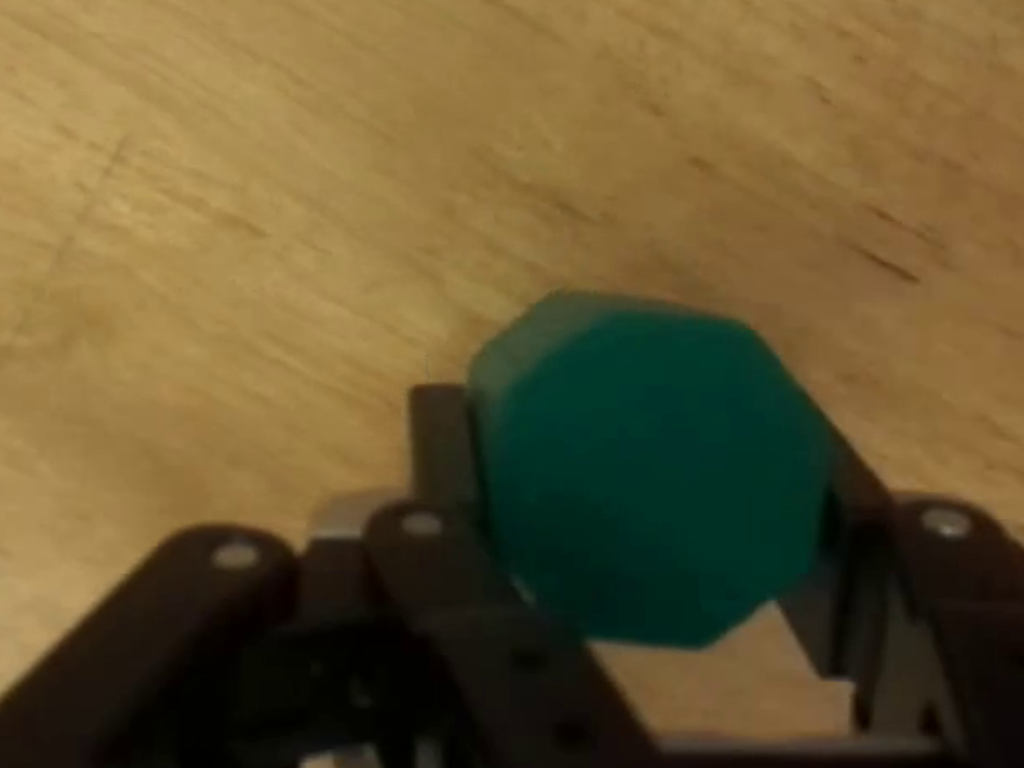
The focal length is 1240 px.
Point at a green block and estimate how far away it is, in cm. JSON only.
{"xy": [655, 437], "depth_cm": 13.6}
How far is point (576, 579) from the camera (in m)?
0.136
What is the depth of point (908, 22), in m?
0.182
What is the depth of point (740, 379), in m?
0.137
